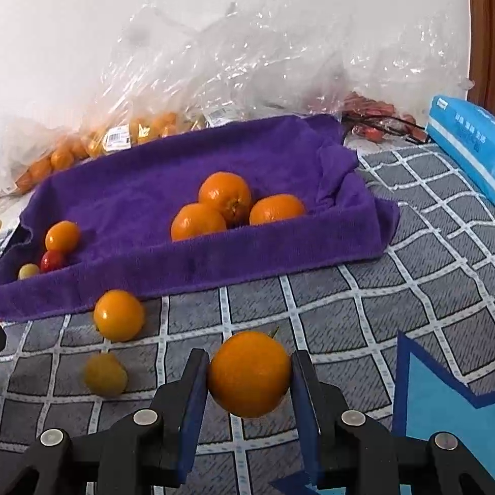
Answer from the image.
### Camera distance of the yellowish fruit near [103, 374]? (in mm) Number only.
159

### Please work out how wide the round orange near [250, 369] is. (in mm) Number only.
29

### Need depth of the round orange near [250, 369] from the camera. (in mm) Number only.
104

### depth from camera for the blue tissue pack
(in mm) Number only.
259

